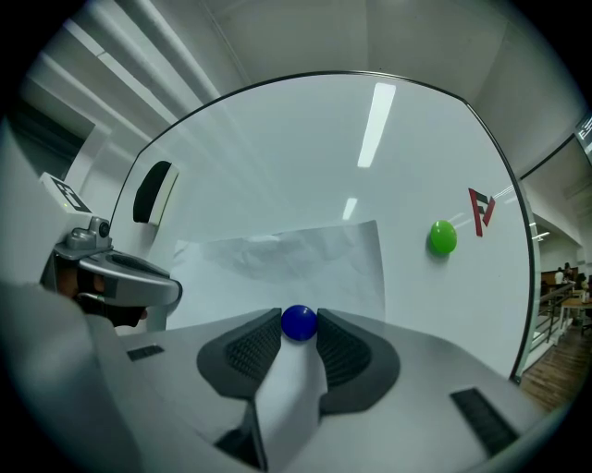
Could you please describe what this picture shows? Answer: A gripper with dark fingertips is in front of a whiteboard that has a white sheet of paper, a round blue object, a round green object and a red and black logo on it.
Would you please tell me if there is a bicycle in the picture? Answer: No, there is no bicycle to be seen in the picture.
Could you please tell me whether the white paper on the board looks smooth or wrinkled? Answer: Slightly wrinkled
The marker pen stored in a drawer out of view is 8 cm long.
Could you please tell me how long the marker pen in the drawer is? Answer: The marker pen in the drawer is 8 cm long.
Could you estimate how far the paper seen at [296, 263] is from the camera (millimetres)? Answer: 118 mm.
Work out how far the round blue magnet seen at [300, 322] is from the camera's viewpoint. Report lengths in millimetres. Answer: 103 mm.
